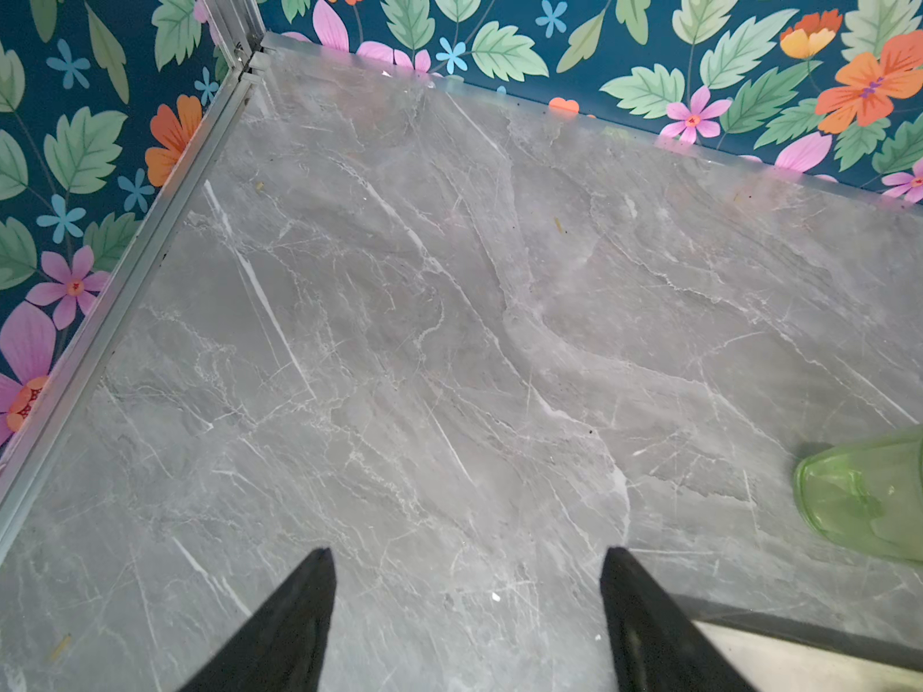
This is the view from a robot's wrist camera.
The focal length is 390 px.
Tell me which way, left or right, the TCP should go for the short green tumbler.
Right.
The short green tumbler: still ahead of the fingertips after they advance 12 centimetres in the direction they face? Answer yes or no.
No.
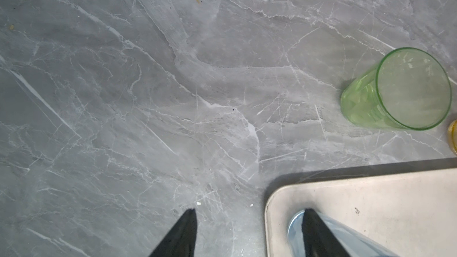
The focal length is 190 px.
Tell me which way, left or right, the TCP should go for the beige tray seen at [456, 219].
Right.
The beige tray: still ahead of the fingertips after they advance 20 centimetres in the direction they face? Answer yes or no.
No.
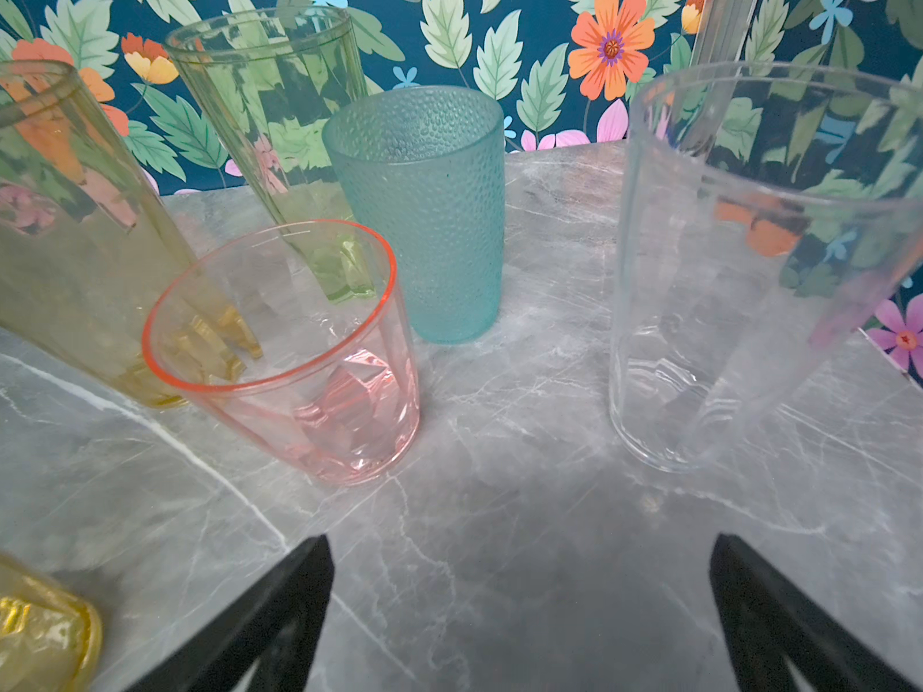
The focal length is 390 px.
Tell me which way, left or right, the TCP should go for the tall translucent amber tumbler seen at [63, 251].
Left.
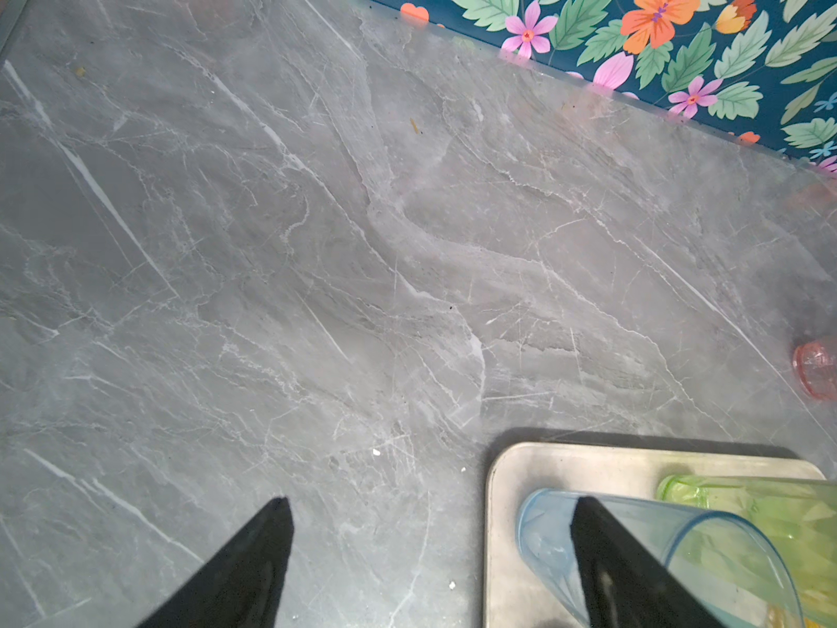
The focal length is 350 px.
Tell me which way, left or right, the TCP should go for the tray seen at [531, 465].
Right.
